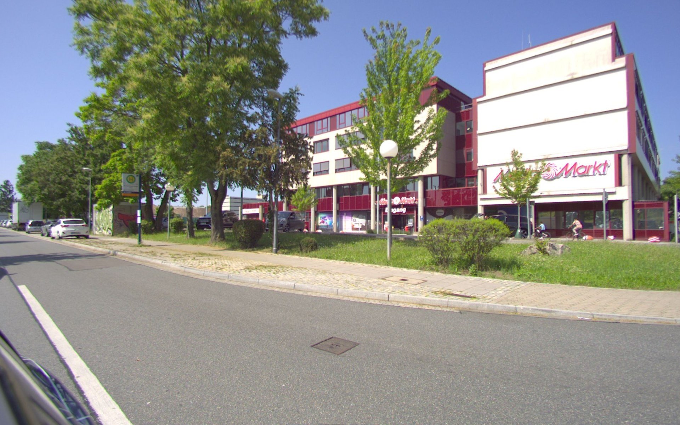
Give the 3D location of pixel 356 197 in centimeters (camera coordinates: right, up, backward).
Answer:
(323, 200, -5239)

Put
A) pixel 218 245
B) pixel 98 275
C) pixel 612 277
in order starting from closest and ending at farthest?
pixel 612 277 < pixel 98 275 < pixel 218 245

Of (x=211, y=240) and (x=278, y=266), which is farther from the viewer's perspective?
(x=211, y=240)

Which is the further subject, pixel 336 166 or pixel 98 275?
pixel 336 166

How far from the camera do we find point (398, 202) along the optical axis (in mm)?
46041

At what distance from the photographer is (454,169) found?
45370 mm

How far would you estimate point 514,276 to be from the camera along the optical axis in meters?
8.18

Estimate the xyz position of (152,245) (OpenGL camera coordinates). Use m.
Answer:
(-9.67, -1.78, -18.76)

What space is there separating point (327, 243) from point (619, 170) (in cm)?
2965

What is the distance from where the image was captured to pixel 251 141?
1374 centimetres

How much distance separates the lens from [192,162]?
18627mm

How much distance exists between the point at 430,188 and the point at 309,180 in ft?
106

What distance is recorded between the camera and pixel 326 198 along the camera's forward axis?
5669cm

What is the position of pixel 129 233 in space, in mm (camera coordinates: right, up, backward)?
(-16346, -1753, -28165)

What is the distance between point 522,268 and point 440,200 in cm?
3545

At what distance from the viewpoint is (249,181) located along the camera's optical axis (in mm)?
13742

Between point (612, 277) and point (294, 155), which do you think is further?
point (294, 155)

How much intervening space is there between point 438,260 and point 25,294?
31.0 feet

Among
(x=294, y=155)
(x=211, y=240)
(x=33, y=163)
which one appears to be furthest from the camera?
(x=33, y=163)

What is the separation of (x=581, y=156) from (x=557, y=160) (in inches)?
76.6

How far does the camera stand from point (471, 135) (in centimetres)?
4438

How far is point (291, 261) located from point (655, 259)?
385 inches

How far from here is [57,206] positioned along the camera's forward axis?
1514 inches
